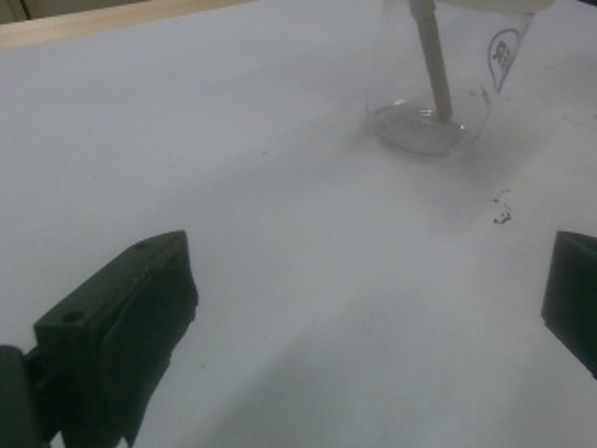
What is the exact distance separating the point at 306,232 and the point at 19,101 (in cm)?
19.0

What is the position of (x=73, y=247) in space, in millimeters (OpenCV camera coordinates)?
(-93, 10, 174)

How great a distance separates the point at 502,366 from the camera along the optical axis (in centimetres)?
14.5

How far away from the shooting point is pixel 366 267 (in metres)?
0.174

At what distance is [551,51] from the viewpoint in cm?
34.9

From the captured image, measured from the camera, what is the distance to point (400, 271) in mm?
173

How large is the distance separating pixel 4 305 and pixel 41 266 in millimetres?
19

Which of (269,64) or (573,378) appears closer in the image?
(573,378)

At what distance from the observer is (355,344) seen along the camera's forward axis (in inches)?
5.87

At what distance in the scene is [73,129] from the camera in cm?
22.9

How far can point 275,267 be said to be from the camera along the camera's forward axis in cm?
17.2

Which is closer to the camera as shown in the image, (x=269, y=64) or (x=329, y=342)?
(x=329, y=342)

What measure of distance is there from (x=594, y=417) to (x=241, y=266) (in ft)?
0.464

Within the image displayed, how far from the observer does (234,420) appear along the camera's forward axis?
130 mm

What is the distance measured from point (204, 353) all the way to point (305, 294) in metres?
0.044

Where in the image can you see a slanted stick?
(431, 66)

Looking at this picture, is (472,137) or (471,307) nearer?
(471,307)

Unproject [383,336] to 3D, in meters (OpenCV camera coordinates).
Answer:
(0.032, 0.043, 0.152)
